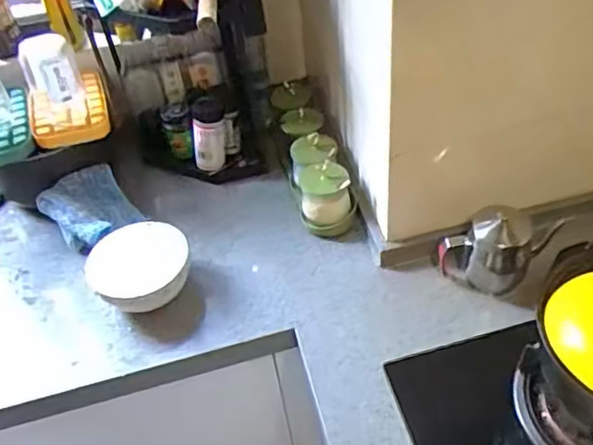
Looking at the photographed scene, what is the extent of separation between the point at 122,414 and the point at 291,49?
3.153 feet

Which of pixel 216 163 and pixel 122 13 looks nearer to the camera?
pixel 122 13

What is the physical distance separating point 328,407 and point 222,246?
341 millimetres

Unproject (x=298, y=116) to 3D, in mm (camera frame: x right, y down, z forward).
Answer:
(3, -191, 1056)

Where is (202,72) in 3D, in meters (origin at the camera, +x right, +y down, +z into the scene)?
(-0.176, -0.281, 1.103)

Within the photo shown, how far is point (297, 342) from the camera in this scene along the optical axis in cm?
85.5

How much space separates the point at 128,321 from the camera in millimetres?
906

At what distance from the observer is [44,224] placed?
106.3cm

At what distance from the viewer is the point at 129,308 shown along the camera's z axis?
0.861 metres

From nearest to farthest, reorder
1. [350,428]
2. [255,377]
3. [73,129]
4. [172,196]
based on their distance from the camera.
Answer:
1. [350,428]
2. [255,377]
3. [73,129]
4. [172,196]

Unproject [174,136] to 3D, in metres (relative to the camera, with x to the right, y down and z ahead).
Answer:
(-0.228, -0.160, 1.106)

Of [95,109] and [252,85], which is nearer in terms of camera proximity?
[95,109]

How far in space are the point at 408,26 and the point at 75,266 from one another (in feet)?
2.116

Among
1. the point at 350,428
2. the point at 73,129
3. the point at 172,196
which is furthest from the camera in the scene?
the point at 172,196

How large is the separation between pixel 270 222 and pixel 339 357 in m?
0.281

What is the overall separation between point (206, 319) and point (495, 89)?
0.562 meters

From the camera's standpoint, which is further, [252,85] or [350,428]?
[252,85]

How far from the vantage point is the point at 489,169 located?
3.073 ft

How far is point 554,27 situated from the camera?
0.807 m

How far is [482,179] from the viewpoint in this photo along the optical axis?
3.102 ft

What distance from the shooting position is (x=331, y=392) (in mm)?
793

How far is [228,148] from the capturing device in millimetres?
1106

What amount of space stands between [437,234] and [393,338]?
0.612ft
